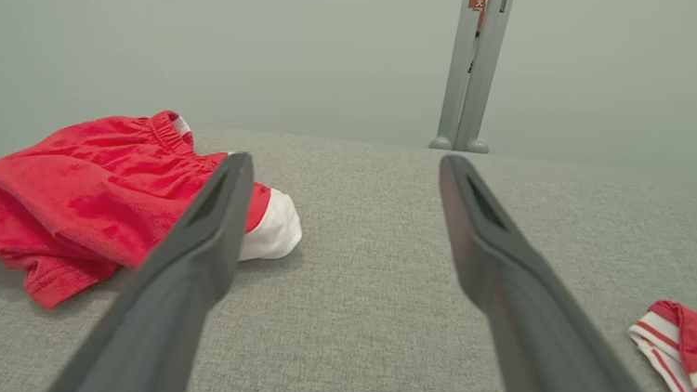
Q: What is the distance between the spot at (18, 95) and the spot at (408, 150), measured point to point?
a) 36 cm b) 71 cm c) 50 cm
A: b
Q: What is the distance between the spot at (40, 176) and the spot at (173, 307), measured point to point?
a) 9 cm b) 5 cm c) 15 cm d) 26 cm
A: d
Q: What is the distance between the spot at (489, 31) and the spot at (257, 257), measured point to point?
a) 58 cm b) 101 cm
A: a
Q: Distance from camera to the spot at (40, 176): does it exceed 70 cm?
a) Yes b) No
A: b
